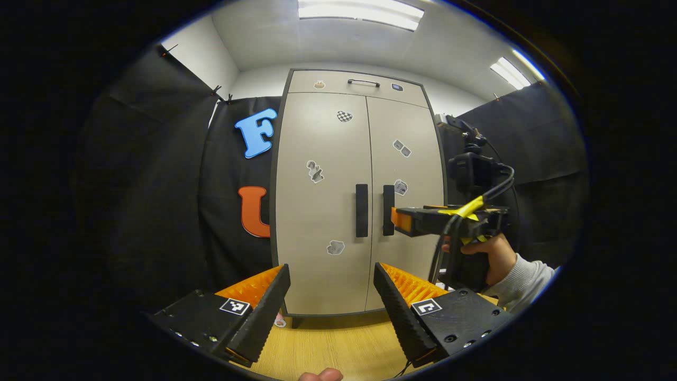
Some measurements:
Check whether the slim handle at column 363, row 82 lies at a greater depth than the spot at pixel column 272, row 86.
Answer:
no
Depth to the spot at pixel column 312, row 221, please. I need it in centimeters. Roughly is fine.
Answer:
about 41 centimeters
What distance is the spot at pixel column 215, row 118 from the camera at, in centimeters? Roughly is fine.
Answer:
about 77 centimeters
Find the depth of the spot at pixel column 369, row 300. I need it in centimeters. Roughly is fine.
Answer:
about 41 centimeters
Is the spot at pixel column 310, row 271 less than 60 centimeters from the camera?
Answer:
yes
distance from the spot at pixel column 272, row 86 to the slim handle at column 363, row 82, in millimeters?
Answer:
about 886 millimeters
